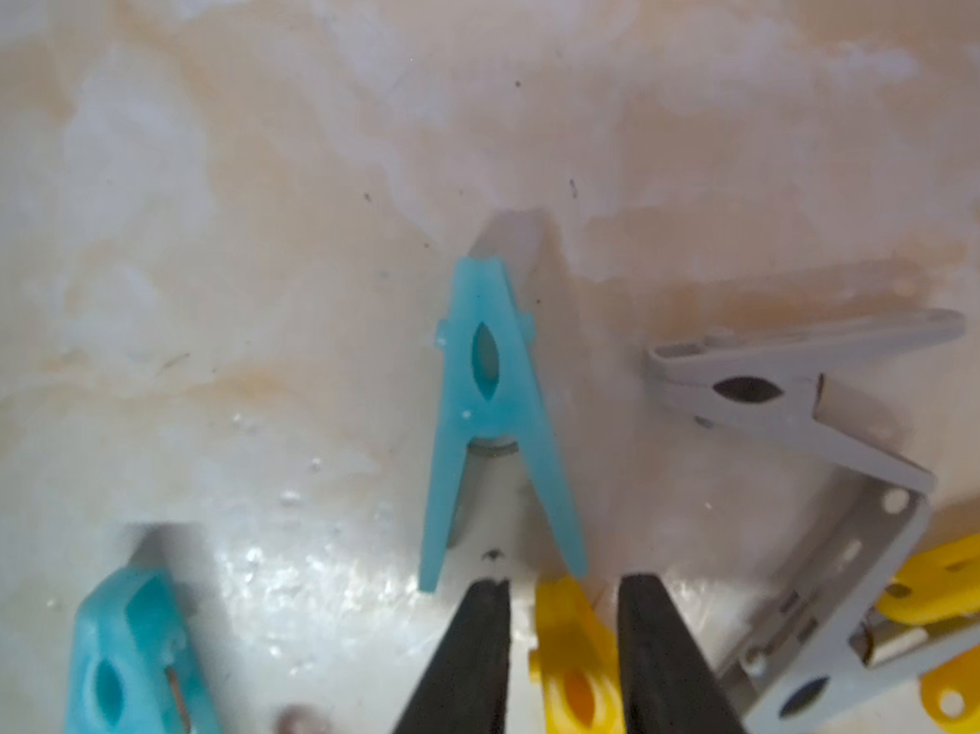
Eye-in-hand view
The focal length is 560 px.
**Question:** On the screen, to get to the light blue clothespin at [496, 419], which vertical direction does the yellow clothespin at [571, 668] need to take?
**Answer:** Up

**Question:** Along the horizontal axis, is the light blue clothespin at [496, 419] right of the end effector?
**Answer:** Nope

